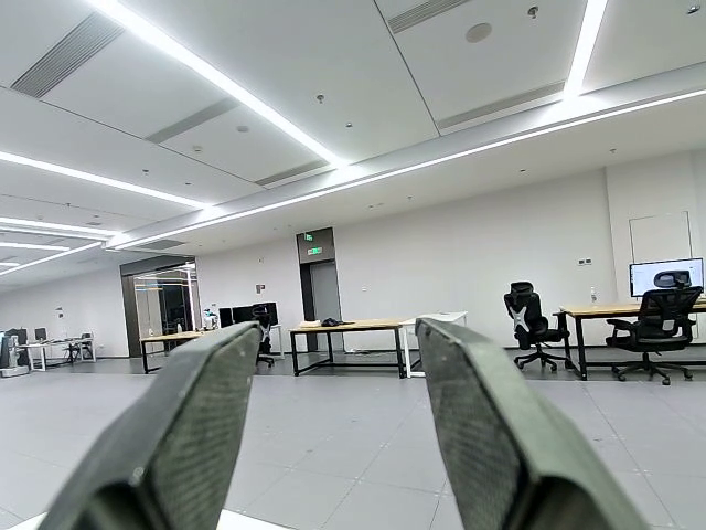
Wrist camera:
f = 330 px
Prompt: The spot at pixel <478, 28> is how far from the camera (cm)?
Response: 201 cm, roughly.

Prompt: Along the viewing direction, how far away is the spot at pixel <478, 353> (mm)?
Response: 71 mm or so.

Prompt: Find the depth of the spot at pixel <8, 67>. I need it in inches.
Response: Estimated at 70 in.

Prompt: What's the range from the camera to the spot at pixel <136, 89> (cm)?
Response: Roughly 213 cm.

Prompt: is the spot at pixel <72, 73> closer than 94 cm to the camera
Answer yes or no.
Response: no

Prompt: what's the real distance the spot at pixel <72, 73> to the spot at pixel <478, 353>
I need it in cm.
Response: 280 cm

